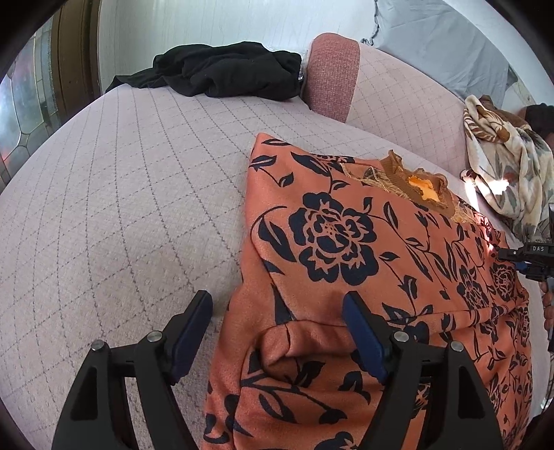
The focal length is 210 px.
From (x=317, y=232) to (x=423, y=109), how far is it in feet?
1.603

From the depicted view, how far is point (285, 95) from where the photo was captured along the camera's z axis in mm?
333

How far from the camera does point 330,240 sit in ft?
0.480

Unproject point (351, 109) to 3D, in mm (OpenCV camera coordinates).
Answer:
(166, -279, 386)

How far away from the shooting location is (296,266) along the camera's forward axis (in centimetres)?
13.0

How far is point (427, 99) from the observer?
1.107 ft

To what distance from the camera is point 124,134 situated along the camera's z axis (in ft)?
0.680

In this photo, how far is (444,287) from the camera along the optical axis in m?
0.144

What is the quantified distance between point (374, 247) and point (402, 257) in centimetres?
2.9

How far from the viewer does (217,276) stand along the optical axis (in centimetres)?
12.8

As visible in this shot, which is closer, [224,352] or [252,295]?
[224,352]

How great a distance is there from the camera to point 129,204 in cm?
14.6

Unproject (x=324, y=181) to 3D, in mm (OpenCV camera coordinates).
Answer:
(45, -51, 185)

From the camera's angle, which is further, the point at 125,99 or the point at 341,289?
the point at 125,99

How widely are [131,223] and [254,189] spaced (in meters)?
0.101

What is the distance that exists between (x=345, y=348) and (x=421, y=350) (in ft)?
0.162

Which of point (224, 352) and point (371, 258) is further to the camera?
point (371, 258)

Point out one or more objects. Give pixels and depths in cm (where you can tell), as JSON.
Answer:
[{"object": "cream floral blanket", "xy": [506, 173]}, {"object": "black garment", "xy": [225, 73], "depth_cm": 27.6}, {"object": "pink cushion", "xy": [332, 76], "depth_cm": 35.3}]
